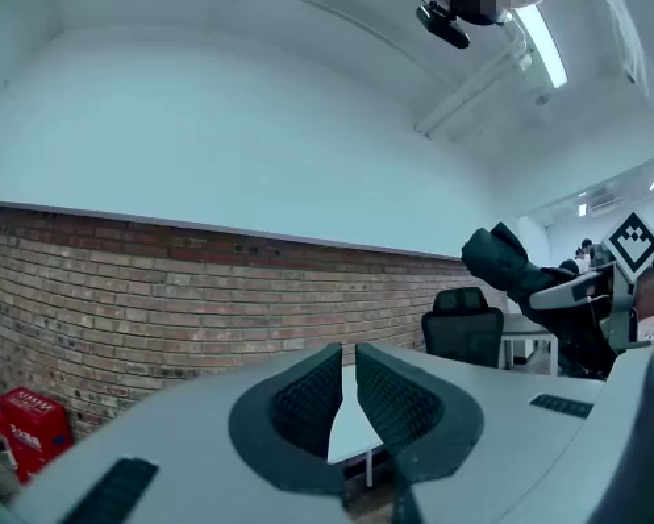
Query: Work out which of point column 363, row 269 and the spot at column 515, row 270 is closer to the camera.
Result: the spot at column 515, row 270
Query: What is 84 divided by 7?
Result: 84 divided by 7 is 12.
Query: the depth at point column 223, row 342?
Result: roughly 83.0 cm
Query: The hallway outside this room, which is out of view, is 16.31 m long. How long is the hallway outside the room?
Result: 16.31 m
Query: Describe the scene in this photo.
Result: This is a wide, distorted view of an indoor workspace with pale desks and dark chairs. A wall with brick below and a plain pale surface above runs behind them. There is a red object at the lower left and some dark equipment on the right.
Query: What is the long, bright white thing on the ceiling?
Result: A ceiling light.
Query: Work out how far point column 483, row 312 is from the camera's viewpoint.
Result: roughly 96.6 cm
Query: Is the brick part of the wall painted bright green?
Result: No, it's reddish-brown.
